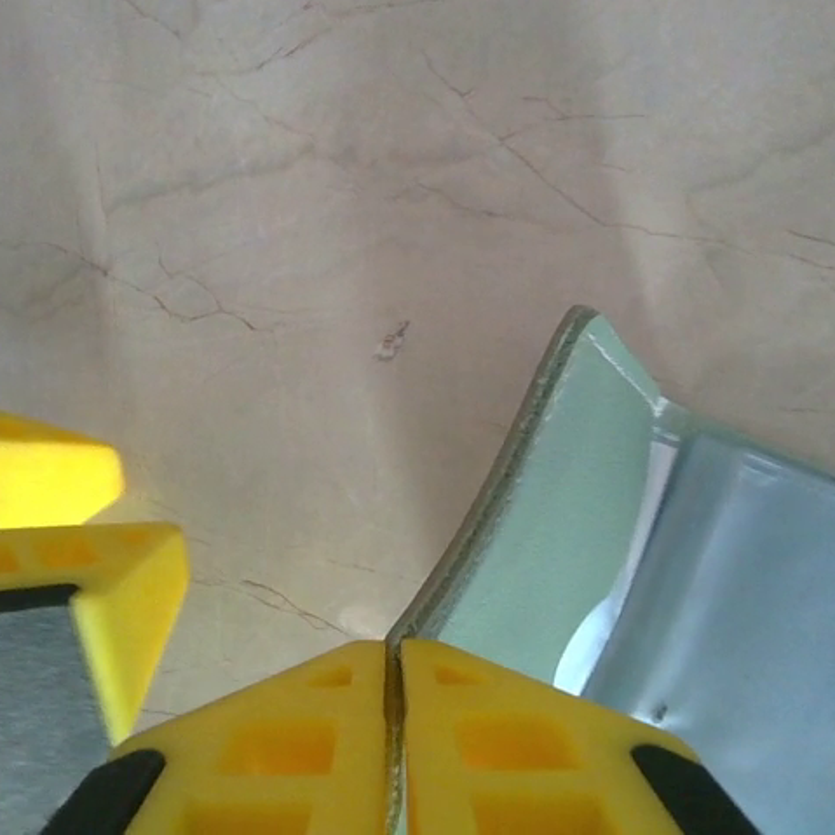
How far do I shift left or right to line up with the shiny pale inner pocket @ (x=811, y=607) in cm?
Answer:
Right 7.7 centimeters
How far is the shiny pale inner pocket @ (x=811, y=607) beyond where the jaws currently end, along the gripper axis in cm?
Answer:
Roughly 2.9 centimeters
